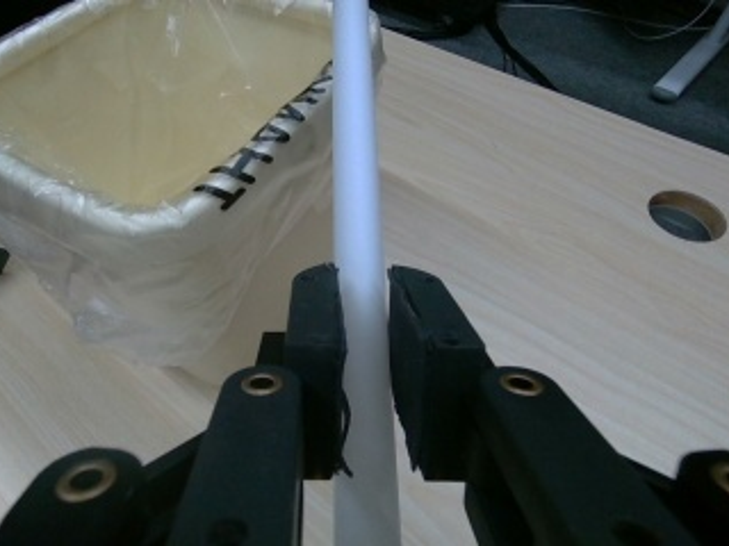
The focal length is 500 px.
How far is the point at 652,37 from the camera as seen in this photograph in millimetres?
1723

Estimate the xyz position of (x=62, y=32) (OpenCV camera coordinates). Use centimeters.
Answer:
(-15.3, -12.2, 23.6)

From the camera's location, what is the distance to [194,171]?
33.6cm

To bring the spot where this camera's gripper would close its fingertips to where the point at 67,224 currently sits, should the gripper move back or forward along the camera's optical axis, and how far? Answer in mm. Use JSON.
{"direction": "forward", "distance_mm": 45}

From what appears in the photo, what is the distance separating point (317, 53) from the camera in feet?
0.81

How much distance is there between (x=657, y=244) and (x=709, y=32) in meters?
1.73

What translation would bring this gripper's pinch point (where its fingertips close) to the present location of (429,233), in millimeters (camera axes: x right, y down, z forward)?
(45, -36, 235)

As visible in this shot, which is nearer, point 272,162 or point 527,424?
point 527,424

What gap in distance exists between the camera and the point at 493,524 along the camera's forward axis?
0.07 m

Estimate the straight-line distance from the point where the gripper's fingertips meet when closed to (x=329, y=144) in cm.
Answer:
10.4

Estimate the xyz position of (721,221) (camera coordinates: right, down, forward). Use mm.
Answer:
(247, -36, 367)

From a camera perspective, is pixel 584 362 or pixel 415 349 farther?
pixel 584 362

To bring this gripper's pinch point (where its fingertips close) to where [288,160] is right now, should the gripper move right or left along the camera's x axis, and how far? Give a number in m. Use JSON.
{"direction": "left", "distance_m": 0.026}

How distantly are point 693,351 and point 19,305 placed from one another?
0.41 meters

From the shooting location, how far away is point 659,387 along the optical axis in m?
0.29

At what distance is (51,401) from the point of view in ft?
0.86

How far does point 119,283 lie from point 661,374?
285 millimetres

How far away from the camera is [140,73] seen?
0.28m

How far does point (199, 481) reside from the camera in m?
0.05

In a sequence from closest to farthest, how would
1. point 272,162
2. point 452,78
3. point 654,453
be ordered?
point 272,162 < point 654,453 < point 452,78

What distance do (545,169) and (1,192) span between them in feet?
1.16

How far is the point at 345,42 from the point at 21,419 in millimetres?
261

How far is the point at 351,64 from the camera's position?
0.14 metres

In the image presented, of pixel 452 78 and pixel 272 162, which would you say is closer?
pixel 272 162

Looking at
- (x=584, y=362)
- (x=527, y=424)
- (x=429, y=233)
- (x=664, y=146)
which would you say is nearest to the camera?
(x=527, y=424)

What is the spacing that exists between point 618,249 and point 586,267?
29mm

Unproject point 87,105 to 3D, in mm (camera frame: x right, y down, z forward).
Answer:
(-156, -95, 265)
